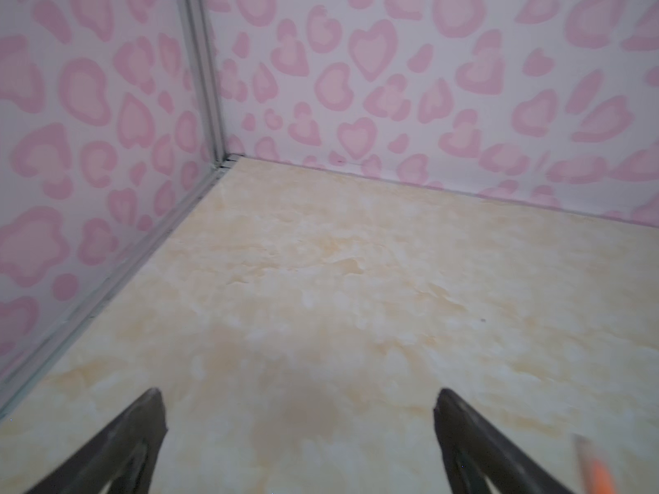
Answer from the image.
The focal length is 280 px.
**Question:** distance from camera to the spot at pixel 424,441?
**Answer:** It's 10 inches away.

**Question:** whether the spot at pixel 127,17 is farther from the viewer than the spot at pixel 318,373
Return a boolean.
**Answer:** true

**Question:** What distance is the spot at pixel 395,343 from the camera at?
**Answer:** I'd estimate 12 inches.

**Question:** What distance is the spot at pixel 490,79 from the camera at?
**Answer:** It's 18 inches away.

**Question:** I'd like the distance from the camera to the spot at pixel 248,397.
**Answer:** I'd say 10 inches.

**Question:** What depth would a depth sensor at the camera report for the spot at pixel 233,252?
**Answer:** It's 15 inches away.

